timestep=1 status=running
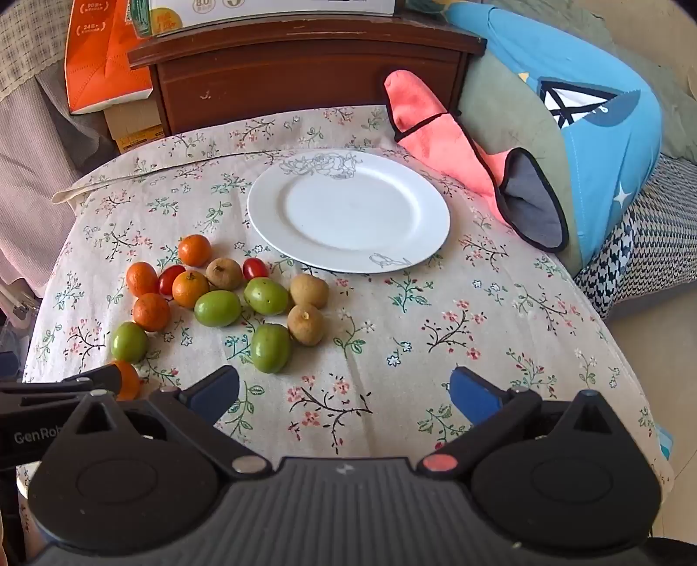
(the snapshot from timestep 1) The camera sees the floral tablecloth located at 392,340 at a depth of 241 mm.
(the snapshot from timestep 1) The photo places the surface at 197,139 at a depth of 366 mm.
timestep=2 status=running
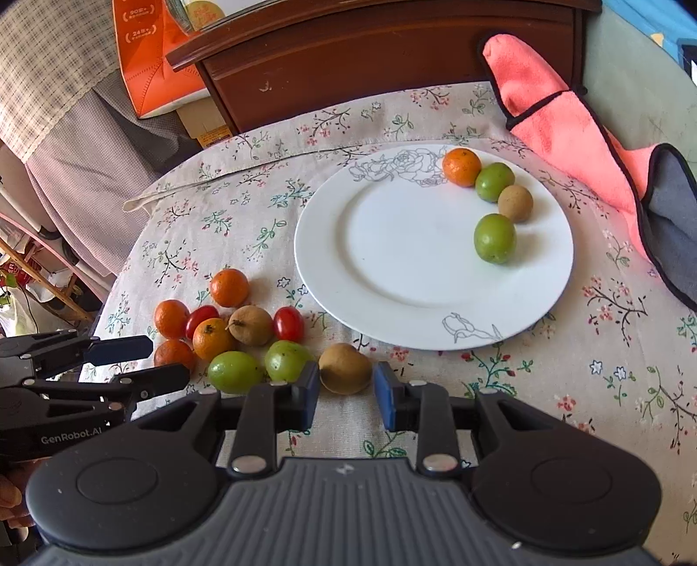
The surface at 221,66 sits 289 mm from the camera.
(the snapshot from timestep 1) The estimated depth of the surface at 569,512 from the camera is 36 mm.
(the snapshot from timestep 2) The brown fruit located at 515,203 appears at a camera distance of 199 mm.
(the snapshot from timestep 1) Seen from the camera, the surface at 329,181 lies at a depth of 353 mm.
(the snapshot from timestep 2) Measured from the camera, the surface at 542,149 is 256 mm away.
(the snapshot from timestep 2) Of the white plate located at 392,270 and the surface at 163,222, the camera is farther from the surface at 163,222.
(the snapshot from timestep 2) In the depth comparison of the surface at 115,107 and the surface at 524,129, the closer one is the surface at 524,129.
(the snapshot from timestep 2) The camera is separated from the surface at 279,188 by 314 mm.
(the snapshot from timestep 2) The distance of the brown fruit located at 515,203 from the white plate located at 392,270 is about 101 mm.
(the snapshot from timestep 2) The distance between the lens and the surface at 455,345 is 166 mm.
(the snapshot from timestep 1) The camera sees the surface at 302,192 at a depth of 337 mm.
